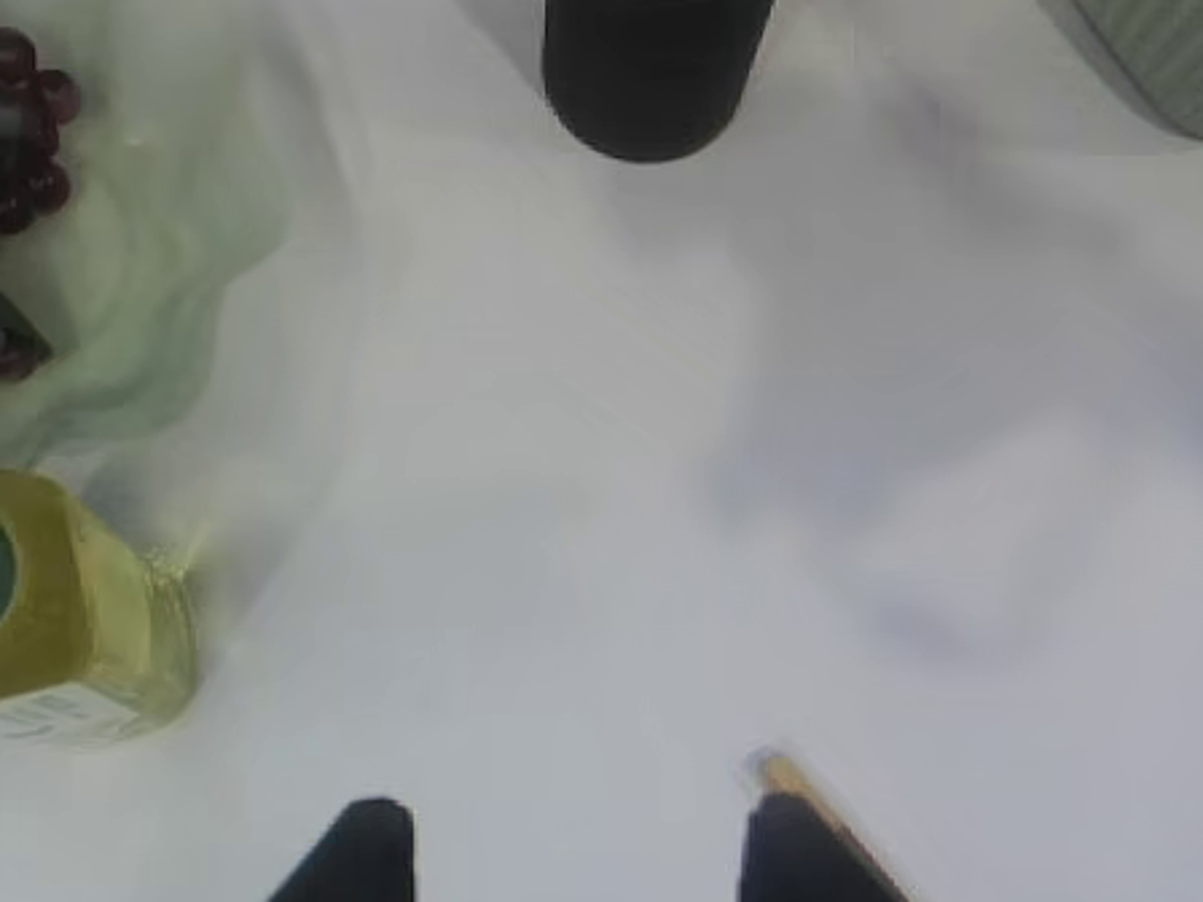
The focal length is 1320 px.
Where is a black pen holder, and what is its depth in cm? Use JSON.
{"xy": [645, 63], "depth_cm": 44.1}
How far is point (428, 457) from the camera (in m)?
0.479
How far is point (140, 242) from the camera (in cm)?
48.9
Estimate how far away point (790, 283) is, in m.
0.500
